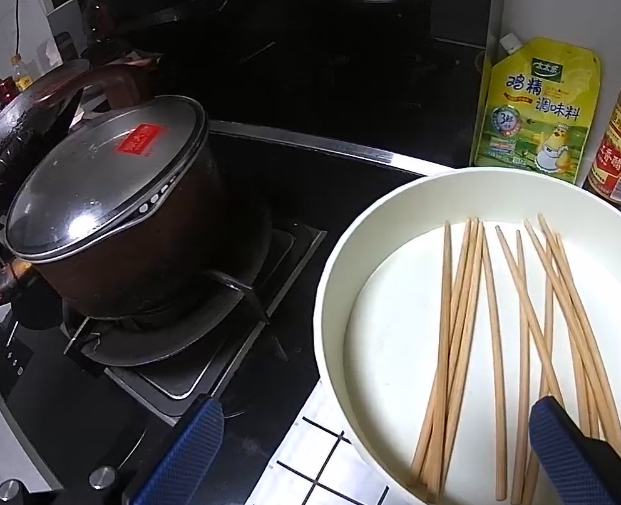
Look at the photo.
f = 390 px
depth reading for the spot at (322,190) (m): 0.434
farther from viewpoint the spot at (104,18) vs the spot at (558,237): spot at (104,18)
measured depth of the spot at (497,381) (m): 0.233
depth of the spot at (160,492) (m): 0.068
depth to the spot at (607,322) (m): 0.243
